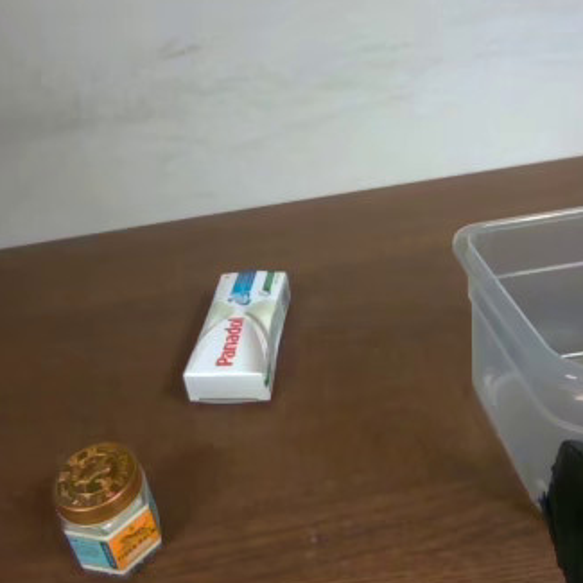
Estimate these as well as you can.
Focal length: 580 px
Prompt: Would the left arm have the shorter reach to the jar seen at (x=104, y=504), if arms stood at the photo's left and right edges?
Response: Yes

Prompt: If an object at the centre and the jar seen at (x=104, y=504) were listed from right to left, would the jar seen at (x=104, y=504) be listed before or after the centre object?
Response: After

